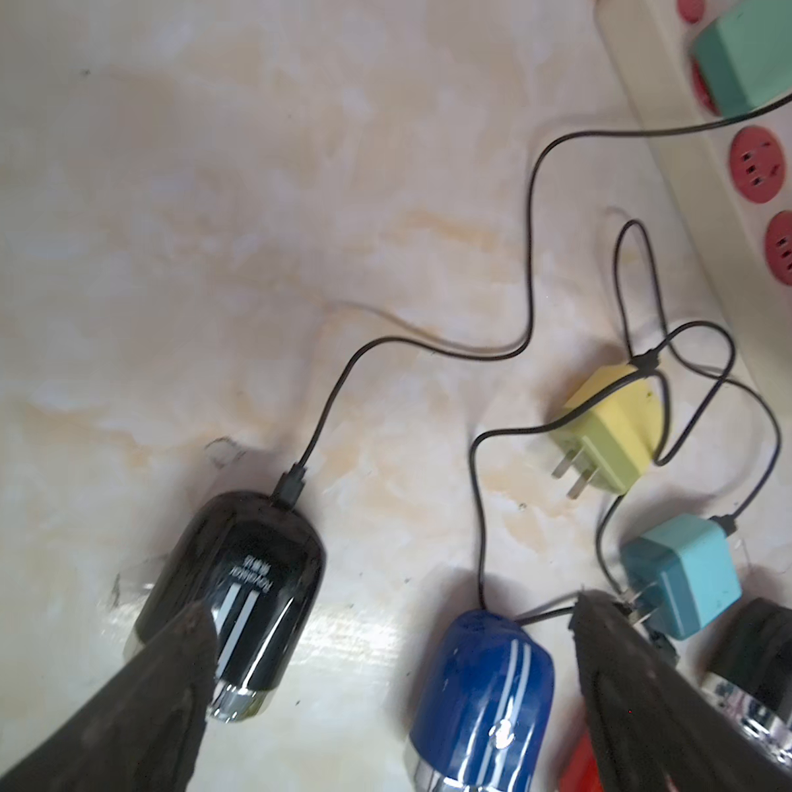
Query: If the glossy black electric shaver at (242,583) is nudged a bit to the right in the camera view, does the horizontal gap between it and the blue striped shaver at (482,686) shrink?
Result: Yes
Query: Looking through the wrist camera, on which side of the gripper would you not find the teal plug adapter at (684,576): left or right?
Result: Left
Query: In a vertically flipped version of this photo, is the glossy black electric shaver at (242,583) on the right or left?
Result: Left
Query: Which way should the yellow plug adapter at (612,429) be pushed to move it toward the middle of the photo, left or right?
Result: Left
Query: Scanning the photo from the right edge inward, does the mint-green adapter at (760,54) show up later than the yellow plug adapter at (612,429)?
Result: No
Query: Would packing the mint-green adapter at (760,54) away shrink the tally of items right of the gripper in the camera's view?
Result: Yes
